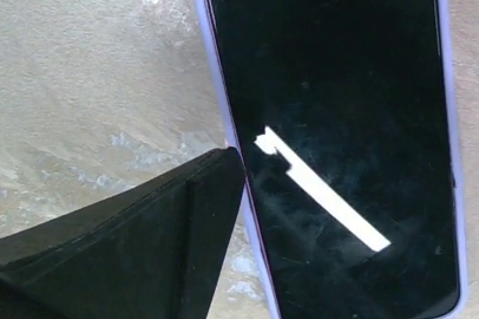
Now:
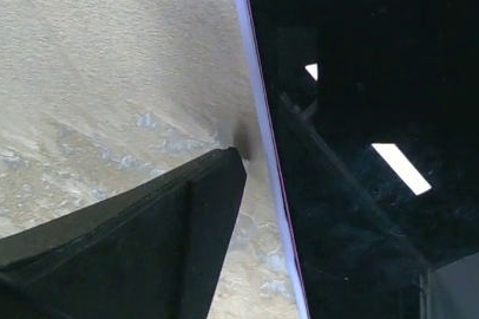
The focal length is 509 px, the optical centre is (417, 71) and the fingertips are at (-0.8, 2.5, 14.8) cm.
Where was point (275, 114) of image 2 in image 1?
[236, 117]
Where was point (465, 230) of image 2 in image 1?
[403, 203]
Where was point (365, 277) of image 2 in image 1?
[323, 258]
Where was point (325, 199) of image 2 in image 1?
[283, 188]
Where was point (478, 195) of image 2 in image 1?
[409, 169]
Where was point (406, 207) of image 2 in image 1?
[352, 187]
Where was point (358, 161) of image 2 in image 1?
[308, 150]
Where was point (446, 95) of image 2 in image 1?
[374, 88]
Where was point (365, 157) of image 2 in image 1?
[313, 146]
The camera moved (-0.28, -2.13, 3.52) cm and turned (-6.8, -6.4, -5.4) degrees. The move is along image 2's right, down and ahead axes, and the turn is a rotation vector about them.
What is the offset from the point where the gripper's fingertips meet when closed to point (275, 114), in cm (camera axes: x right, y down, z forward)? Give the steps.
In image 1: (236, 117)
Lens distortion: small
With the camera's turn undone = (236, 117) rotated by (6.8, 6.4, 5.4) degrees = (298, 42)
Disparity in y = 42 − 114 = -72 px
Pixels from centre = 42 − 71 = -29 px
Depth = (focal length × move down − pixels from centre × move ahead) ÷ disparity = (509 × (-2.13) − (-29) × 3.52) ÷ (-72) = (-1084.17 − (-102.08)) ÷ (-72) = -982.09 ÷ (-72) = 13.6 cm
Right of the camera = (x − centre x) × depth ÷ focal length = (275 − 417) × 13.6 ÷ 509 = -3.8 cm
Down from the camera = (y − centre y) × depth ÷ focal length = (114 − 71) × 13.6 ÷ 509 = 1.1 cm
From the fingertips = (right, down, depth) − fingertips = (-3.8, 1.1, 13.6) − (-0.8, 2.5, 14.8) = (-3.0, -1.4, -1.2) cm
Between the fingers? maybe
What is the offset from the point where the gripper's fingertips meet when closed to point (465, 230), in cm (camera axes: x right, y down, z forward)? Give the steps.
In image 1: (403, 203)
Lens distortion: small
With the camera's turn undone = (403, 203) rotated by (6.8, 6.4, 5.4) degrees = (450, 141)
Disparity in y = 141 − 230 = -89 px
Pixels from centre = 141 − 71 = 70 px
Depth = (focal length × move down − pixels from centre × move ahead) ÷ disparity = (509 × (-2.13) − 70 × 3.52) ÷ (-89) = (-1084.17 − 246.4) ÷ (-89) = -1330.57 ÷ (-89) = 15.0 cm
Right of the camera = (x − centre x) × depth ÷ focal length = (465 − 417) × 15.0 ÷ 509 = 1.4 cm
Down from the camera = (y − centre y) × depth ÷ focal length = (230 − 71) × 15.0 ÷ 509 = 4.7 cm
From the fingertips = (right, down, depth) − fingertips = (1.4, 4.7, 15.0) − (-0.8, 2.5, 14.8) = (2.2, 2.2, 0.2) cm
Between the fingers? maybe
